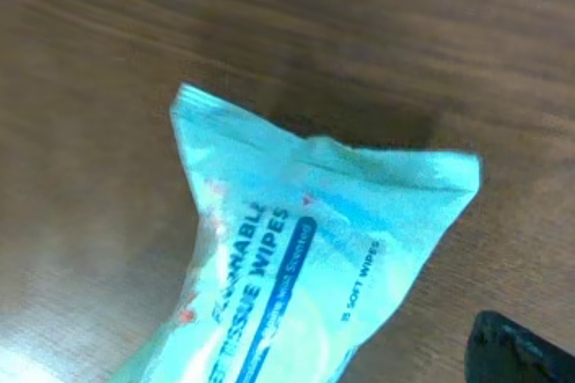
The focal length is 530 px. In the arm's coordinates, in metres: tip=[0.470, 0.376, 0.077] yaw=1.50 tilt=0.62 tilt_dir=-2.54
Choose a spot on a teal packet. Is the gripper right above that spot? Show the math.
Teal packet: at (329, 215)
Where the gripper would land: (290, 290)
Gap right in the picture: about 0.009 m
Gap up in the picture: about 0.019 m
Picture right, in the arm's axes = (cos(yaw), sin(yaw)) = (cos(1.50), sin(1.50)) = (0.071, 0.997)
Picture up, in the arm's axes = (-sin(yaw), cos(yaw)) = (-0.997, 0.071)
Move = gap right * picture right + gap up * picture up = 0.009 * (0.071, 0.997) + 0.019 * (-0.997, 0.071) = (-0.018, 0.010) m
Target = tip + move = (0.470, 0.376) + (-0.018, 0.010) = (0.452, 0.386) m
Length of the move = sqrt((-0.018)^2 + 0.010^2) = 0.021 m
Lined up (within 0.02 m)? 0.021 >= 0.02, so no
